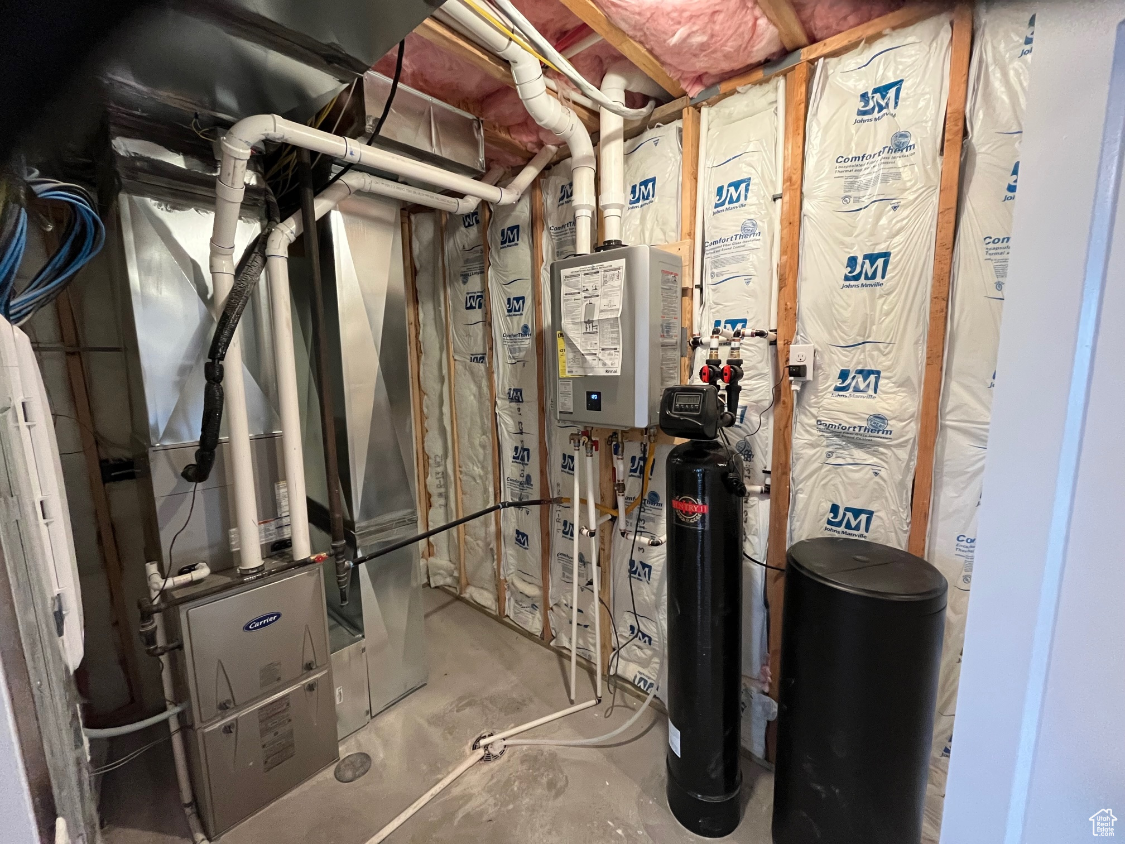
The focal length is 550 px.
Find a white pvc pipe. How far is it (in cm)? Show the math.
Position in the image: (575, 575)
Edge pixels: (573, 701), (577, 438)
Apparent size = √((577 - 573)² + (701 - 438)²) = 263 px
Physical size ≈ 113.4 cm
Distance from the camera = focal length × physical size / apparent size = 550 × 113.4 / 263 = 237.1 cm
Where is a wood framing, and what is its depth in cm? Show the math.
Position in the image: (783, 355)
Edge pixels: (772, 748), (800, 67)
Apparent size = √((800 - 772)² + (748 - 67)²) = 682 px
Physical size ≈ 239.2 cm
Distance from the camera = focal length × physical size / apparent size = 550 × 239.2 / 682 = 192.9 cm
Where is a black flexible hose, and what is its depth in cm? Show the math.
Position in the image: (223, 343)
Edge pixels: (191, 483), (268, 188)
Apparent size = √((268 - 191)² + (483 - 188)²) = 305 px
Physical size ≈ 101.9 cm
Distance from the camera = focal length × physical size / apparent size = 550 × 101.9 / 305 = 183.8 cm
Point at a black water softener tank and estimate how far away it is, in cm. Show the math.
Position in the image: (702, 634)
Edge pixels: (709, 836), (712, 387)
Apparent size = √((712 - 709)² + (836 - 387)²) = 449 px
Physical size ≈ 151.9 cm
Distance from the camera = focal length × physical size / apparent size = 550 × 151.9 / 449 = 186.1 cm
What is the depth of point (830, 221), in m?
1.846
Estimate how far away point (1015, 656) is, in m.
0.817
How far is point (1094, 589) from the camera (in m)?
0.777
